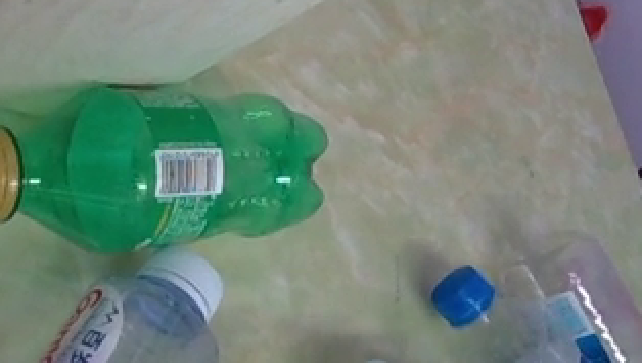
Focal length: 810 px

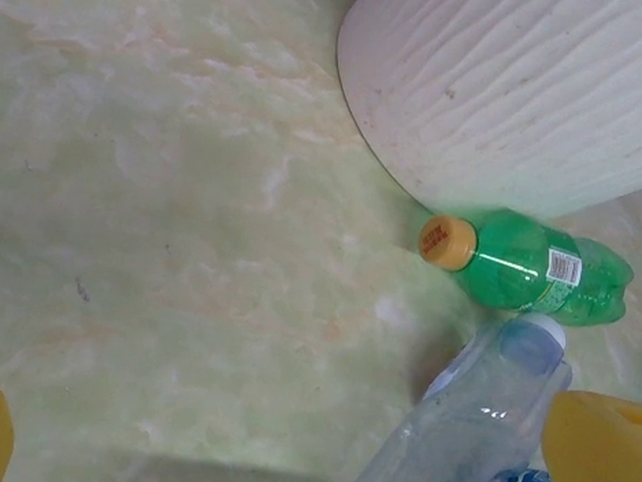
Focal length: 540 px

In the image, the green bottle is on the right.
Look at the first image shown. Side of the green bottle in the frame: left.
